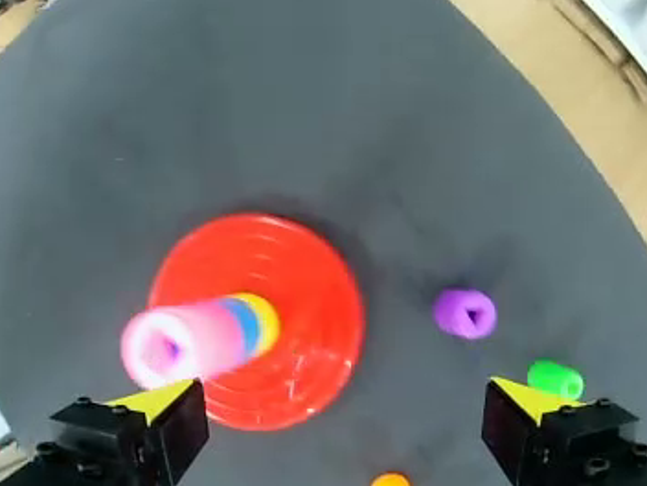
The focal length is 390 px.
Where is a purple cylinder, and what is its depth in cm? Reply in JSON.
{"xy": [464, 312], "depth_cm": 25.3}
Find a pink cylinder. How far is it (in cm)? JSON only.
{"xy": [179, 343], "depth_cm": 14.0}
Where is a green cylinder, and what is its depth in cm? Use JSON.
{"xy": [550, 376], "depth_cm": 27.2}
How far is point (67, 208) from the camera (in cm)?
30.4
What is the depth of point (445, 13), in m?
0.332
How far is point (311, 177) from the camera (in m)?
0.312
